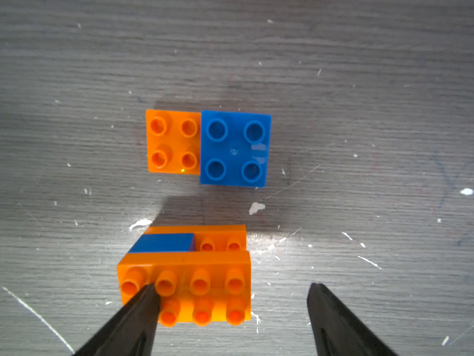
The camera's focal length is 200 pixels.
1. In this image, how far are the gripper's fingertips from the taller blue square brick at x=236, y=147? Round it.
6 cm
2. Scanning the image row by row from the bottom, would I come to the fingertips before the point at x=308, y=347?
no
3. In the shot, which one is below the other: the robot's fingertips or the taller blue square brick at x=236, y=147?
the robot's fingertips
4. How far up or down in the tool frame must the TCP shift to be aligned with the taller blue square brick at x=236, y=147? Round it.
6 cm up
